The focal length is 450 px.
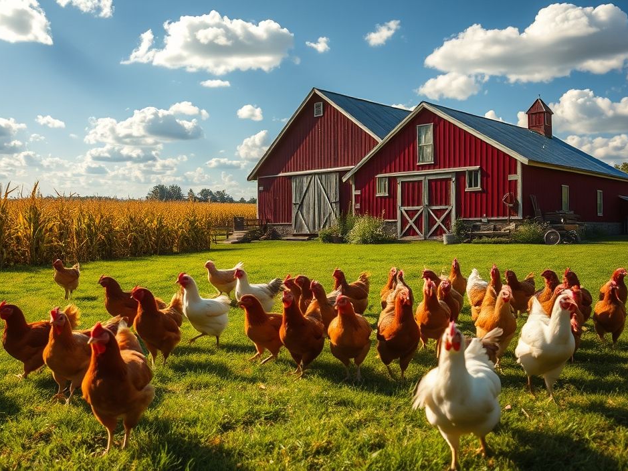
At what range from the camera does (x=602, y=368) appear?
4774mm

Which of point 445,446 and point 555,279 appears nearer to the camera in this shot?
point 445,446

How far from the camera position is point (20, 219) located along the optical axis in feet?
48.5

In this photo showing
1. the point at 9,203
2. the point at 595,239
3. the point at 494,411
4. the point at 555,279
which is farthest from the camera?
the point at 595,239

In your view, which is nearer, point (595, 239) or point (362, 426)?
point (362, 426)

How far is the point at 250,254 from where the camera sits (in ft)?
62.4

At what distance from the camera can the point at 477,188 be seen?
21733 millimetres

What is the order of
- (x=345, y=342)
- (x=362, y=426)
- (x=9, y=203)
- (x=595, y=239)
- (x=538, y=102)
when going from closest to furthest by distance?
(x=362, y=426) → (x=345, y=342) → (x=9, y=203) → (x=595, y=239) → (x=538, y=102)

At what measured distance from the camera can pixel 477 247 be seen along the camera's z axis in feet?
59.7

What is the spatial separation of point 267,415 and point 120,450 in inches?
45.6

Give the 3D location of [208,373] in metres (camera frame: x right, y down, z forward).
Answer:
(-1.16, 1.53, 5.12)

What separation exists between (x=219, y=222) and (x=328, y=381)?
117 feet

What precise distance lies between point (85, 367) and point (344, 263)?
10.3 metres

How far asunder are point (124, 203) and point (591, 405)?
19882 mm

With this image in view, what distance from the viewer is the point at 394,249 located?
18930mm

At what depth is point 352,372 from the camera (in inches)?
199

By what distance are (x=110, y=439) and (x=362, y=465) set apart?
1968 millimetres

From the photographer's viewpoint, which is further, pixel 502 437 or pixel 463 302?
pixel 463 302

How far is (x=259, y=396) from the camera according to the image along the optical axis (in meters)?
4.40

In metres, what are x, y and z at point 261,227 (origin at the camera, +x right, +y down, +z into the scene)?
(-3.60, -0.58, 31.62)

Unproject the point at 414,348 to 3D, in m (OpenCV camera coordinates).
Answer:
(1.06, 1.17, 4.66)

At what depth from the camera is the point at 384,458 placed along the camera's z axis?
3.22m

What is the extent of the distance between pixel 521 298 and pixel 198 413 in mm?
4794
